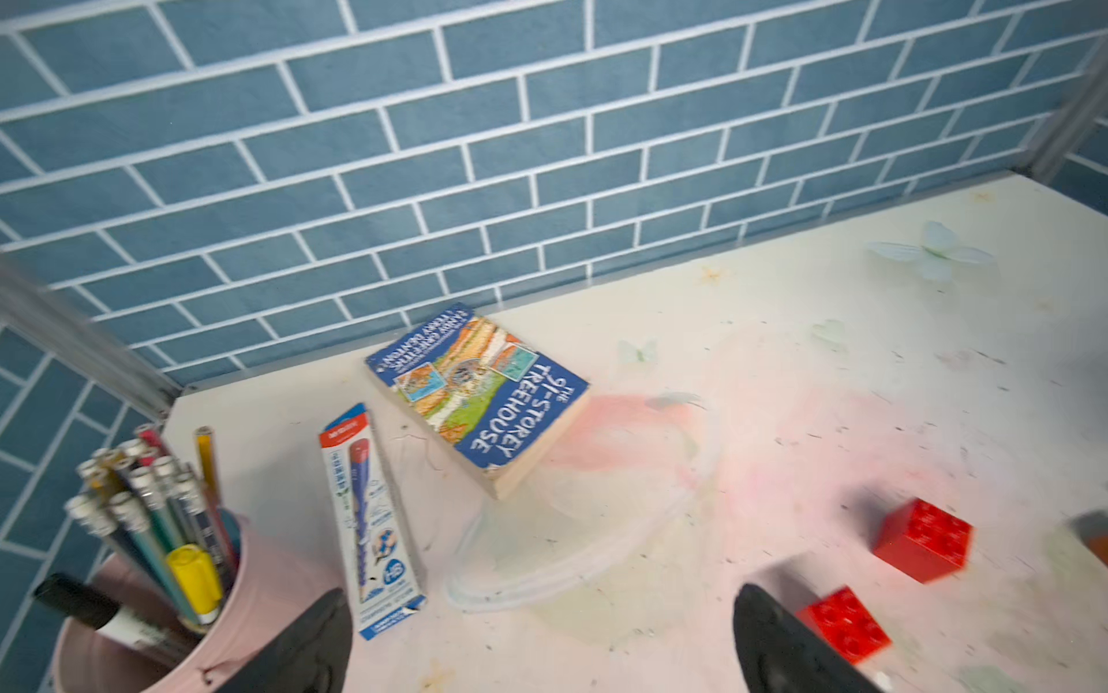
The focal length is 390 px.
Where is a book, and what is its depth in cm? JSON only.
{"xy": [480, 390], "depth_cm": 37.1}
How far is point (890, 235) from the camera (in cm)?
47.4
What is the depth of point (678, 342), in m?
0.414
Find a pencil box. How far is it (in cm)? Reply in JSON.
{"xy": [373, 527], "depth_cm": 32.1}
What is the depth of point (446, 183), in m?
0.394
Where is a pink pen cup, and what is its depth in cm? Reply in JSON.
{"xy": [121, 653], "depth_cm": 22.0}
